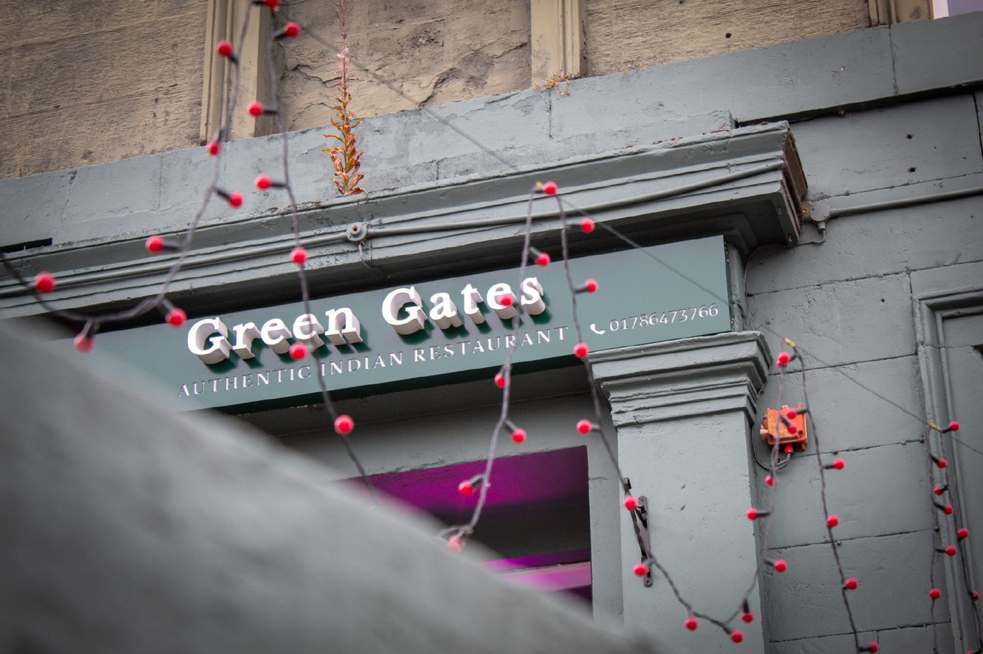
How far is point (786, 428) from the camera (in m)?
5.734
